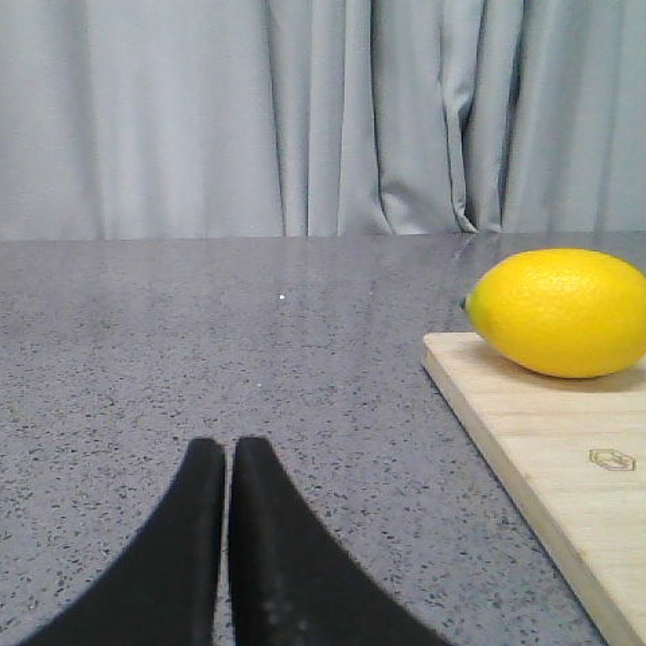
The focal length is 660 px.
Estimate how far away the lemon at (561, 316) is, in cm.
32.7
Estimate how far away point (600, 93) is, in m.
0.705
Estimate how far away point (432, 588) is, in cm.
23.0
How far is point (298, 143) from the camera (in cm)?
69.3
